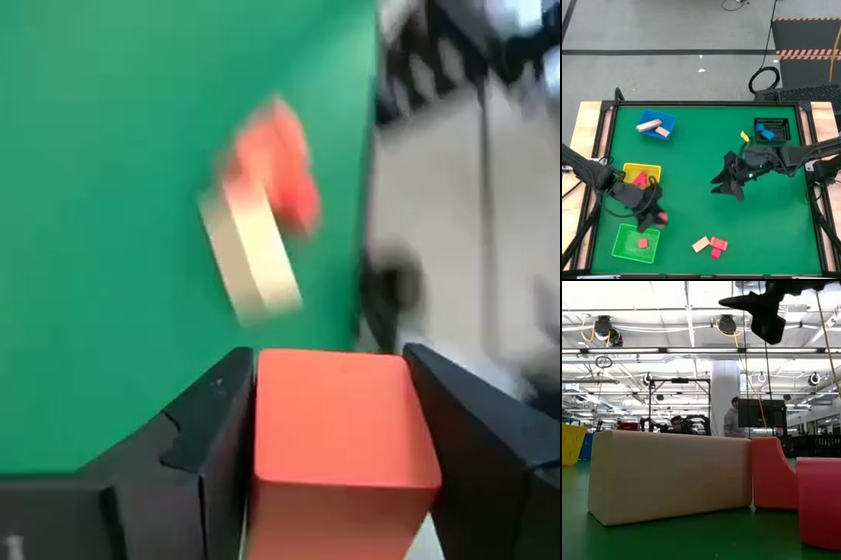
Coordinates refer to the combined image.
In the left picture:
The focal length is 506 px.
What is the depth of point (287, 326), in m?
0.321
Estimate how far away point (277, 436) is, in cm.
8.0
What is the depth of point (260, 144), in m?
0.319
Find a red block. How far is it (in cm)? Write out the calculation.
Position in the image: (333, 439)
Endpoints: (253, 453), (437, 460)
Apparent size = √((437 − 253)² + (460 − 453)²) = 184 px
Physical size ≈ 3.0 cm
Depth = focal length × physical size / apparent size = 506 × 3.0 / 184 = 8.2 cm
